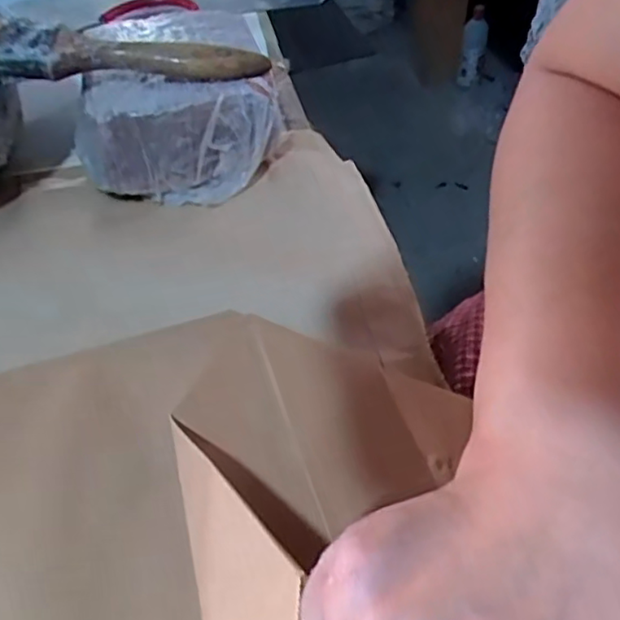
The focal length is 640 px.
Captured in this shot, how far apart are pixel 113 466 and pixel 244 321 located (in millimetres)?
94

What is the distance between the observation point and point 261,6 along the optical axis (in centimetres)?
64.0

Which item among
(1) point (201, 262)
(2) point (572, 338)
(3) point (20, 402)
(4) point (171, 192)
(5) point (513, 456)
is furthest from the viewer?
(4) point (171, 192)

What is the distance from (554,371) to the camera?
0.193 meters

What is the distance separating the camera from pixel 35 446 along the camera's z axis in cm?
29.1

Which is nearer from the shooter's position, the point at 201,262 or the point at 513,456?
the point at 513,456

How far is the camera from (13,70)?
36.7cm

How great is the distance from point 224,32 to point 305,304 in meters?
0.237

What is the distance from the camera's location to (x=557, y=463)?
6.85 inches

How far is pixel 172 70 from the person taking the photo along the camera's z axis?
0.387 meters

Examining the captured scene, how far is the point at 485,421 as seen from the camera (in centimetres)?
19.5

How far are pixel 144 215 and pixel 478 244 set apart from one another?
3.593 feet

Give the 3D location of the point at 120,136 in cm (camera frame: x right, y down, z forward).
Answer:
(-11.1, -10.2, 37.6)

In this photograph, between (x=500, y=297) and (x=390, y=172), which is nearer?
(x=500, y=297)

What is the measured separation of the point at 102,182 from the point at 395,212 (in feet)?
3.600

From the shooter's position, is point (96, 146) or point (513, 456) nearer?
point (513, 456)

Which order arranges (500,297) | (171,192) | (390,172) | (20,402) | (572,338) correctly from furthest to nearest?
(390,172) → (171,192) → (20,402) → (500,297) → (572,338)

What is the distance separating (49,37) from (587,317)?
34.3 cm

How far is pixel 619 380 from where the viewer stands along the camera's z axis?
187mm

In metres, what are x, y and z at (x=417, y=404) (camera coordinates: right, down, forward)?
(0.048, 0.042, 0.284)

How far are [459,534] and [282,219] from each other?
0.832ft

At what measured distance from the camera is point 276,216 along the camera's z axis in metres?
0.388

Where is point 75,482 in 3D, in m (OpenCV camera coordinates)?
(-0.102, 0.075, 0.277)
